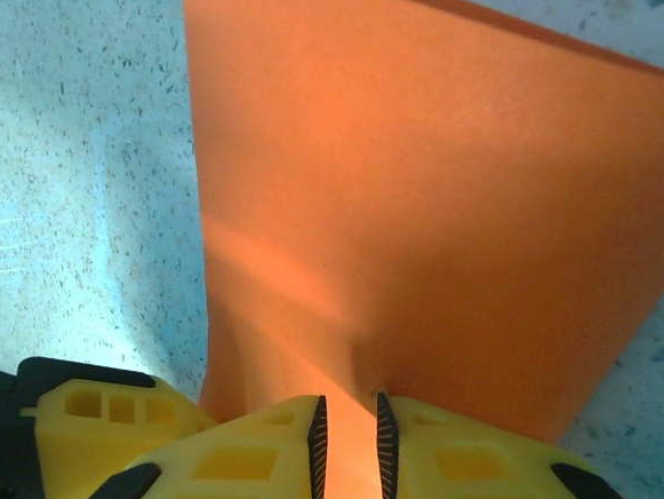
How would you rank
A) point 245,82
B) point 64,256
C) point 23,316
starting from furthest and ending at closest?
point 23,316, point 64,256, point 245,82

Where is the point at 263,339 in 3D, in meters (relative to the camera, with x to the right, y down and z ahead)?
(-0.019, 0.025, 0.126)

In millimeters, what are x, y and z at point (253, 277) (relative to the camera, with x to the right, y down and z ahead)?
(-21, 8, 123)

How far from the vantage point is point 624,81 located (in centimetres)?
6.3

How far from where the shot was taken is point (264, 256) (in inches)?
4.62

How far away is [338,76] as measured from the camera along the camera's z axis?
0.303 ft

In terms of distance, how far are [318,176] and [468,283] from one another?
4.0cm

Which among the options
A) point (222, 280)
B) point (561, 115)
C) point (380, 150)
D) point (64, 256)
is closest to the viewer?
point (561, 115)

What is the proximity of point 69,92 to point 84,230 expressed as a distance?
62 mm

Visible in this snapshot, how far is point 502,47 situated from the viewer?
7.2cm

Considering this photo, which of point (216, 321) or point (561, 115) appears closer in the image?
point (561, 115)

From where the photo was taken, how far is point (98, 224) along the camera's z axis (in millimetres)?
201

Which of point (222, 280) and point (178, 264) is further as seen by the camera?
point (178, 264)

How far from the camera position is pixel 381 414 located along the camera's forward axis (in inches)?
3.39

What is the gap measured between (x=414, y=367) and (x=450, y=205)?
0.115 feet

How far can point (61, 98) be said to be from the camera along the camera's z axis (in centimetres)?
20.7

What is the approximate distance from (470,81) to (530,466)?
2.38 inches

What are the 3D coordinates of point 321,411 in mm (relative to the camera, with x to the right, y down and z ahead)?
(-2, 31, 86)

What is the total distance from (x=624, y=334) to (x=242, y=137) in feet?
0.312

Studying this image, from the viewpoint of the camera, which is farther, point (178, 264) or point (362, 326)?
point (178, 264)

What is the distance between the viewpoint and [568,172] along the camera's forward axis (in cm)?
6.8

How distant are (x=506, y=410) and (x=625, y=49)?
0.063 metres

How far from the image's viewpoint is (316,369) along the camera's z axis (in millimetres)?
112
